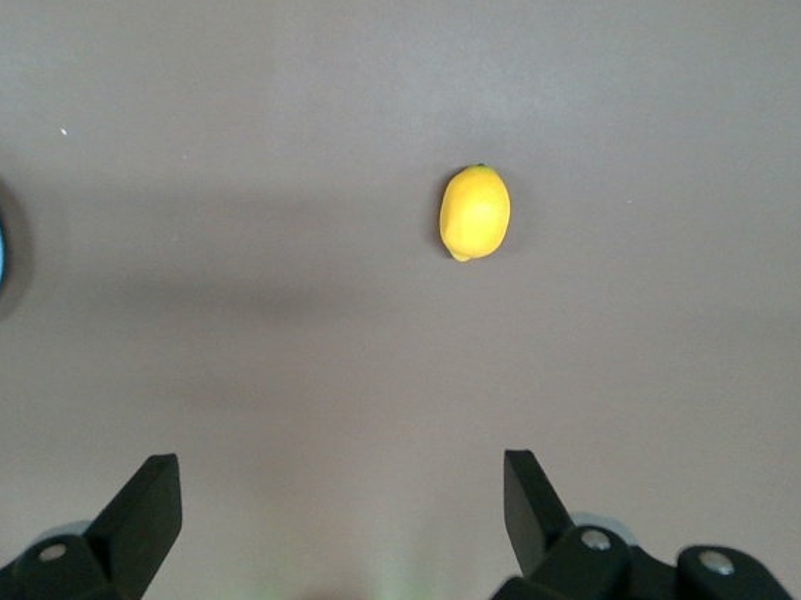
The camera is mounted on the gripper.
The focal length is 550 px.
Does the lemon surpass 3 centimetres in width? yes
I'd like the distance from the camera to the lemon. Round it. 49 centimetres
